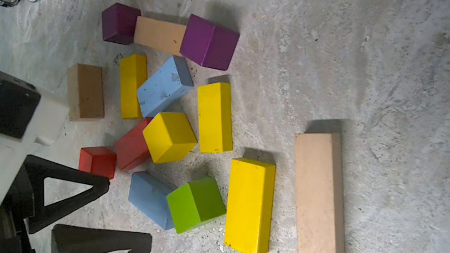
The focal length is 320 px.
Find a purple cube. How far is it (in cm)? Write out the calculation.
Pixel: (211, 41)
Opposite edges: (184, 35), (233, 53)
Span in pixels = sqrt((233 - 184)**2 + (53 - 35)**2) = 52 px
True span ~ 4.0 cm
Depth = focal length * true span / span in pixels = 320 * 4.0 / 52 = 24.6 cm
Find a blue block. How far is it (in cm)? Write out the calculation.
Pixel: (170, 82)
Opposite edges: (152, 74), (175, 101)
Span in pixels = sqrt((175 - 152)**2 + (101 - 74)**2) = 35 px
True span ~ 3.2 cm
Depth = focal length * true span / span in pixels = 320 * 3.2 / 35 = 29.3 cm
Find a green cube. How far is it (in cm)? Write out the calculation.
Pixel: (195, 201)
Opposite edges: (171, 213), (219, 193)
Span in pixels = sqrt((219 - 171)**2 + (213 - 193)**2) = 52 px
True span ~ 4.1 cm
Depth = focal length * true span / span in pixels = 320 * 4.1 / 52 = 25.2 cm
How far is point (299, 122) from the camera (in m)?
0.213
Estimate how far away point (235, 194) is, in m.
0.228
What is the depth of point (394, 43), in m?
0.177
